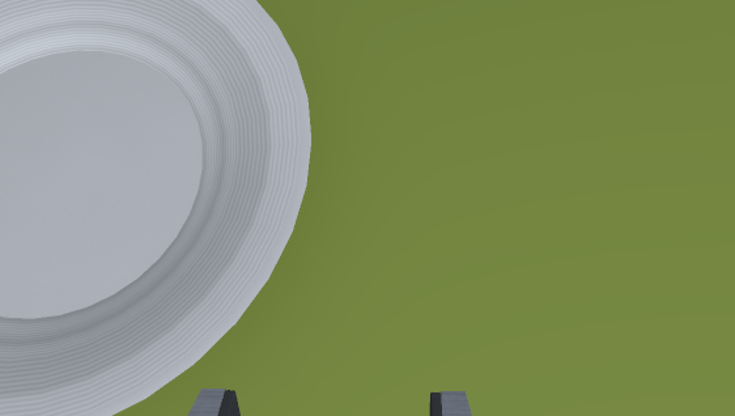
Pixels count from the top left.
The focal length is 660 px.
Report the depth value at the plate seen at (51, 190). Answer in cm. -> roughly 19.3 centimeters
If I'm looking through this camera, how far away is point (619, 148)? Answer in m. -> roughly 0.190 meters
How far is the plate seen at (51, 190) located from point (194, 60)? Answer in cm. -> roughly 5.6 centimeters
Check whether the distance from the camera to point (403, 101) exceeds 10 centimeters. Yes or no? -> yes
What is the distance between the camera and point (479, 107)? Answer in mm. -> roughly 198 millimeters
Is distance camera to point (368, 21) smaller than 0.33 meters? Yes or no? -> yes
